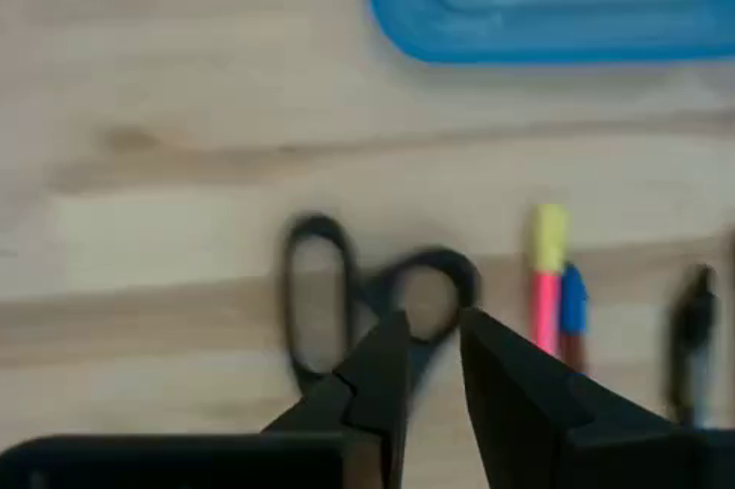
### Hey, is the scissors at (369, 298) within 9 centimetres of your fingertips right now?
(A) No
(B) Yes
(B) Yes

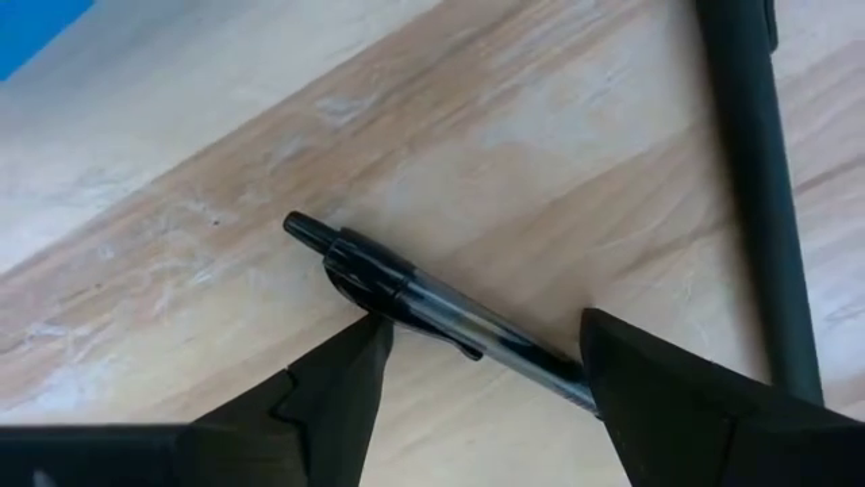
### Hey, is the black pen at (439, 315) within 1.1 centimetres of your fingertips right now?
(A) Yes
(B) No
(B) No

